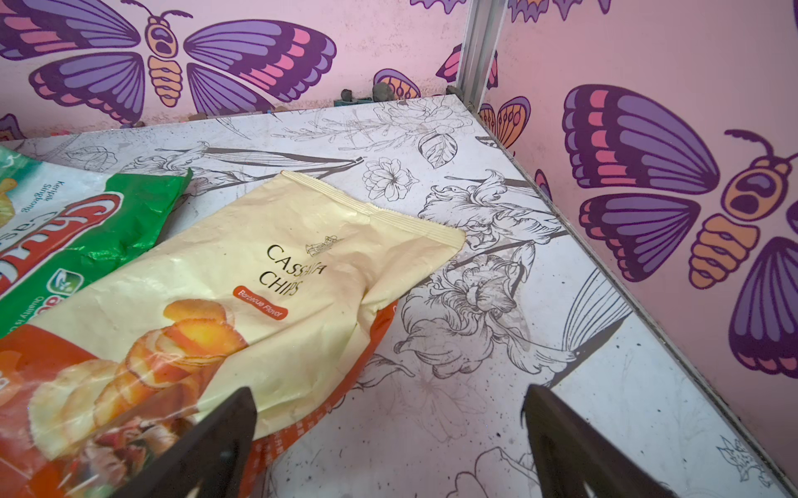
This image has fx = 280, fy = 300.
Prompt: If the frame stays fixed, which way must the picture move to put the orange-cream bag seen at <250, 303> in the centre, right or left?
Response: Right

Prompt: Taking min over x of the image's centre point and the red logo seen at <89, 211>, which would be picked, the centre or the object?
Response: The object

